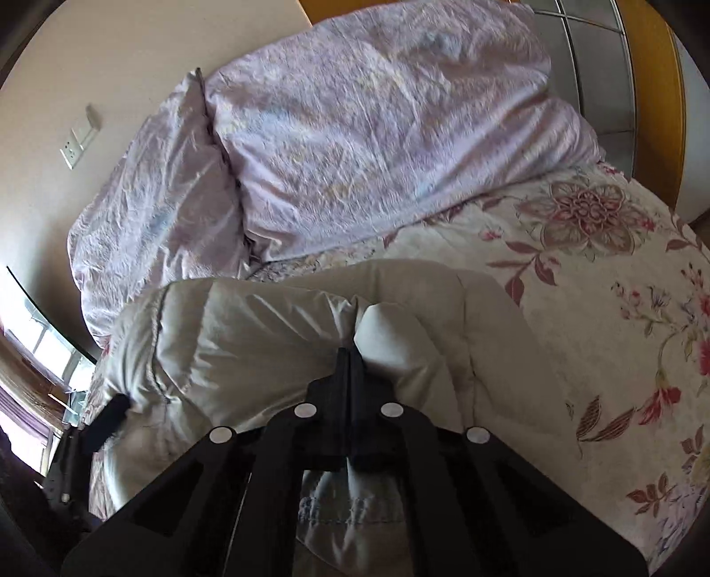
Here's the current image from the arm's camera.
Q1. Pick the nearer of the spot at pixel <554, 309> and the spot at pixel <140, 388>.
(A) the spot at pixel <140, 388>
(B) the spot at pixel <554, 309>
A1. (A) the spot at pixel <140, 388>

Q2. Pick the nearer of the spot at pixel <351, 333> and the spot at pixel <199, 78>.
(A) the spot at pixel <199, 78>
(B) the spot at pixel <351, 333>
A2. (B) the spot at pixel <351, 333>

Q3. Pick the nearer of the spot at pixel <431, 75> and the spot at pixel <266, 178>.
(A) the spot at pixel <266, 178>
(B) the spot at pixel <431, 75>
A3. (B) the spot at pixel <431, 75>

Q4. How far does the camera sit from the spot at pixel <218, 293>?
(A) 23.6 centimetres
(B) 6.8 centimetres
(C) 12.7 centimetres
A4. (C) 12.7 centimetres

Q5. How far apart are the spot at pixel <218, 293> and the spot at pixel <199, 78> in real space, point to point?
(A) 71.2 centimetres
(B) 44.4 centimetres
(C) 114.2 centimetres
A5. (B) 44.4 centimetres

Q6. Judging from the image, how far is the spot at pixel <351, 333> from the spot at pixel <140, 388>?
(A) 8.6 centimetres
(B) 12.5 centimetres
(C) 18.1 centimetres
A6. (B) 12.5 centimetres

